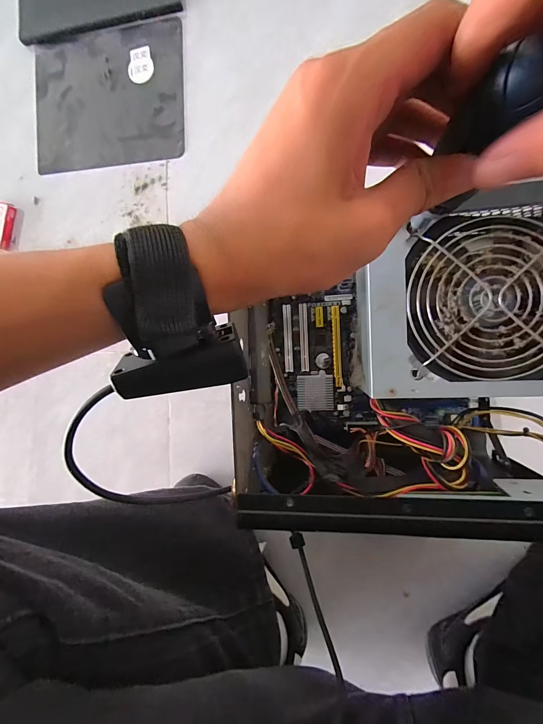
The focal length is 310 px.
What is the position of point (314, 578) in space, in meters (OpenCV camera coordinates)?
(0.059, 0.294, 0.427)

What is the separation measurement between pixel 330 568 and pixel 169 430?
0.971 feet

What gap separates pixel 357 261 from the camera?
134 millimetres

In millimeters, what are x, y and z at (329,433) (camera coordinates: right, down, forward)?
(73, 91, 399)

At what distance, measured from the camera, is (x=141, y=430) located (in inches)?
18.42

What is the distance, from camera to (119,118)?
0.464 meters

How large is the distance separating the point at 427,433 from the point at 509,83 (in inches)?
7.79

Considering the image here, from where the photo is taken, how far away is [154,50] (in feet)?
1.492

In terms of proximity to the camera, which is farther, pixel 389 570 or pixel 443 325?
pixel 389 570

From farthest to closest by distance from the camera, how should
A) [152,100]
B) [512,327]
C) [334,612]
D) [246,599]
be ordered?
[152,100] → [334,612] → [246,599] → [512,327]

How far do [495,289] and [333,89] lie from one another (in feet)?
0.592

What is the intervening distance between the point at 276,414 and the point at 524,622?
0.902 ft

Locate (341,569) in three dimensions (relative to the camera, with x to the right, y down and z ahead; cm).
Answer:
(9.5, 28.3, 42.9)

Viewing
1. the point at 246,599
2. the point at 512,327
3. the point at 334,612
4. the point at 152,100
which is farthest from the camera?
the point at 152,100

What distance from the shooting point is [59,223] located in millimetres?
499

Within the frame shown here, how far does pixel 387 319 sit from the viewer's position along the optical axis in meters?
0.232

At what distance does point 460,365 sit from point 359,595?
1.193 feet

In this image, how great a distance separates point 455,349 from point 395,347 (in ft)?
0.134

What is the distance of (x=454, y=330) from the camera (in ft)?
0.730

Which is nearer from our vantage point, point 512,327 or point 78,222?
point 512,327

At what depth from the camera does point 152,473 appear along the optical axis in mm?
459

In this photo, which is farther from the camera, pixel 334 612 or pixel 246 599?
pixel 334 612

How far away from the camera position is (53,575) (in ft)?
0.512
